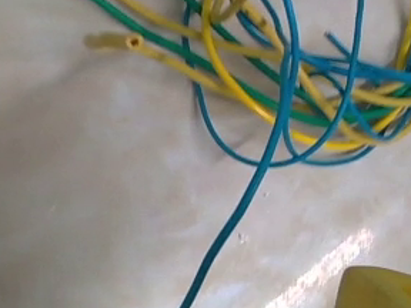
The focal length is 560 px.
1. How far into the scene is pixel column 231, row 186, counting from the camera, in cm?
19.4 cm
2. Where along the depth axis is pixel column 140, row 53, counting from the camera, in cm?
18.7 cm
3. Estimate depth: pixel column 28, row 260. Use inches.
6.6 in
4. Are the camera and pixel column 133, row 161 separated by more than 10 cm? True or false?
true
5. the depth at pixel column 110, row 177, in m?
0.179 m
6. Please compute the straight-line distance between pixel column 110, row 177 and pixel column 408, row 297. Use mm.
110 mm
